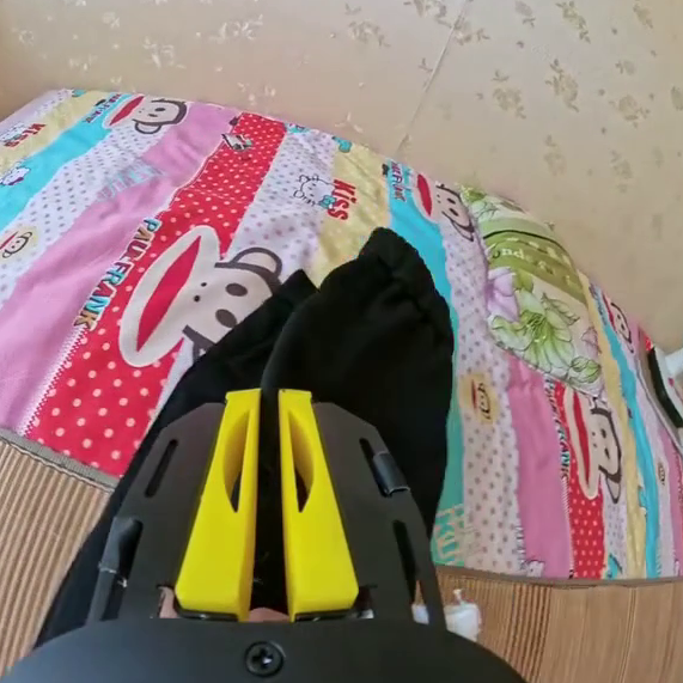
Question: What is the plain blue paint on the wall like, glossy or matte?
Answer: The wall isn't plain blue; it is beige with a floral pattern.

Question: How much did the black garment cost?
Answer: Can't tell from the photo.

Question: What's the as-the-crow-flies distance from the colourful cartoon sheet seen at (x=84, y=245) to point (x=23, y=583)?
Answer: 456 mm.

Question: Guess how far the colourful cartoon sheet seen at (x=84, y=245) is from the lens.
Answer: 396 mm.

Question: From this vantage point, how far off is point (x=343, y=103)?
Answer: 793 mm.

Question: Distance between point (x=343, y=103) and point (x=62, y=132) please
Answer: 710 mm.

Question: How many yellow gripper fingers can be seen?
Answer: There are two yellow gripper fingers.

